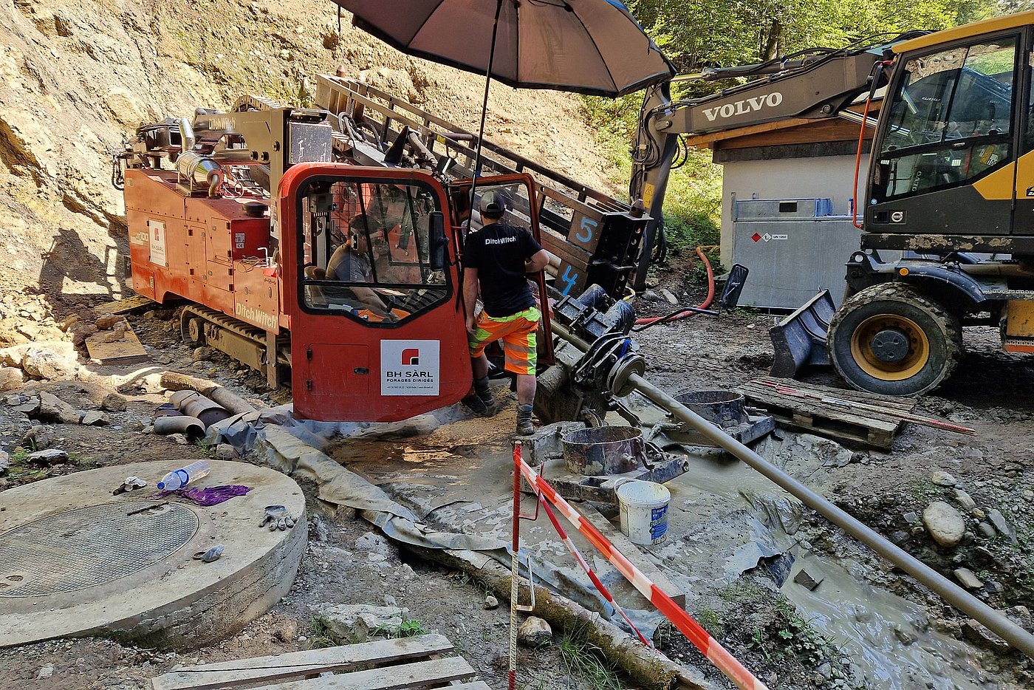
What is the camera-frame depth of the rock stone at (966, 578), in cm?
471.3
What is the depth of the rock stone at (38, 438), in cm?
548.8
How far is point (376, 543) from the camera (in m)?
4.332
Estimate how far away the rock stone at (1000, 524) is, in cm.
494.9
